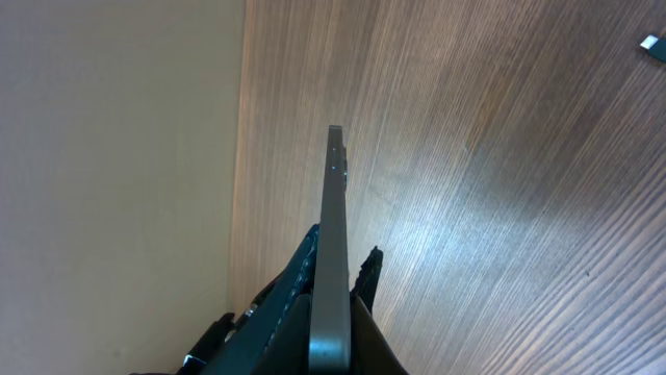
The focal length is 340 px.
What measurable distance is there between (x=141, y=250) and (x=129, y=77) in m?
0.293

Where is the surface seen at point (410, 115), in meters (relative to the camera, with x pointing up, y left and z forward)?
(0.081, -0.091, 0.380)

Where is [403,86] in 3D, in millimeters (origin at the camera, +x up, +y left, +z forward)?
(111, -82, 377)

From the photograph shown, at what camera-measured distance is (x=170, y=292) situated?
674 millimetres

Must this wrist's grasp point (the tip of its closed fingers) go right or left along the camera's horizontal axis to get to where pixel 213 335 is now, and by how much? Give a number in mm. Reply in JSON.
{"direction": "left", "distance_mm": 65}

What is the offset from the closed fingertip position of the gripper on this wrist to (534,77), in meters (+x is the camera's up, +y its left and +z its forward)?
(0.130, -0.179, 0.198)

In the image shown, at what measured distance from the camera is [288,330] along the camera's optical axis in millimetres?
70

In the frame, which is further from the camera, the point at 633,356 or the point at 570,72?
the point at 633,356

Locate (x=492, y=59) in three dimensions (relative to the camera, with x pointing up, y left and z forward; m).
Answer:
(0.117, -0.151, 0.310)

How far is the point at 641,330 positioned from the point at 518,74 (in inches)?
9.85

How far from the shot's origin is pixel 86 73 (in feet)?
1.299

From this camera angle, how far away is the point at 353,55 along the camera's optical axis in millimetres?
407

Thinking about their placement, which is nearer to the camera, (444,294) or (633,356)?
(633,356)

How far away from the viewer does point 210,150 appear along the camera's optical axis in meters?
0.587

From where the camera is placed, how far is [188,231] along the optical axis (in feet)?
2.090

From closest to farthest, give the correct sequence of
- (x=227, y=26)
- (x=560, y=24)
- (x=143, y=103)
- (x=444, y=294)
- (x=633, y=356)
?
(x=560, y=24) < (x=633, y=356) < (x=444, y=294) < (x=143, y=103) < (x=227, y=26)

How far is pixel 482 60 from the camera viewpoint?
316 mm

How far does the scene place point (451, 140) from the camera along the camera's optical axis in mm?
357

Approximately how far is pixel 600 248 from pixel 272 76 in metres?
0.449

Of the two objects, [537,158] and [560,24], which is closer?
[560,24]

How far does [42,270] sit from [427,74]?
0.563 meters

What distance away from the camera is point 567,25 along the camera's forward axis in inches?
10.55

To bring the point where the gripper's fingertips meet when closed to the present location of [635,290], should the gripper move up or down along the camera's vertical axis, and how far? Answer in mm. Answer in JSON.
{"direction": "down", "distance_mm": 54}

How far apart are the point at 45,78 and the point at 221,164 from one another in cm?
28.6

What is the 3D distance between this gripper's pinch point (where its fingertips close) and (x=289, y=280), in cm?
5.0

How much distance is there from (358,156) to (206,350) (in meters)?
0.314

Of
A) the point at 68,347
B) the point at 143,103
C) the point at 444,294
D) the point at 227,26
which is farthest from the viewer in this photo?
the point at 68,347
